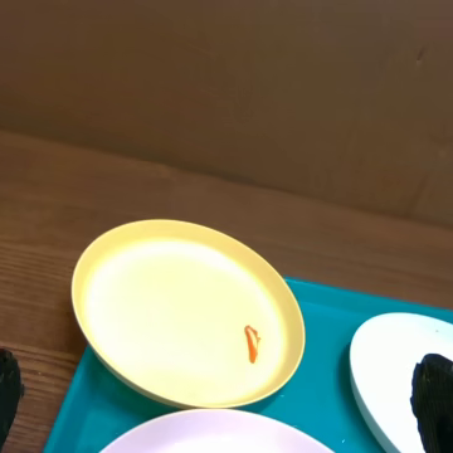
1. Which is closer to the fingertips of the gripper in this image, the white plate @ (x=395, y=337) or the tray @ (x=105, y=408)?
The tray.
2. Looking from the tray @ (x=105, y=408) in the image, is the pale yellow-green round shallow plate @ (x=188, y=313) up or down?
Up.
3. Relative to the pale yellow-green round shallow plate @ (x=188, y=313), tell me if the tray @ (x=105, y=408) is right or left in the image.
Left.
